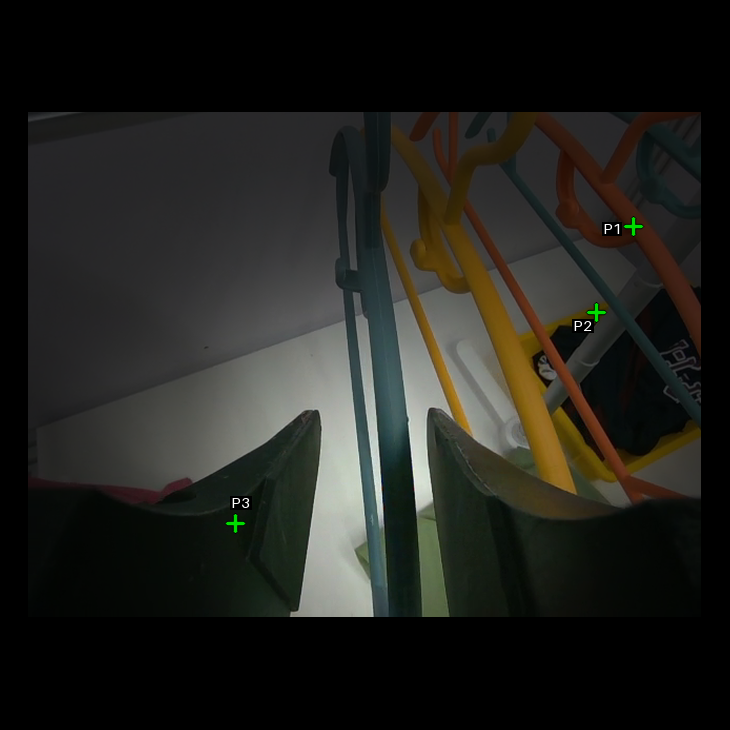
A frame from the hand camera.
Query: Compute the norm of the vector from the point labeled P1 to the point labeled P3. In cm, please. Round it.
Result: 20 centimeters.
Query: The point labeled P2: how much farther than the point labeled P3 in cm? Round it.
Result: 62 centimeters.
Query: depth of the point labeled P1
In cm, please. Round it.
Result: 18 centimeters.
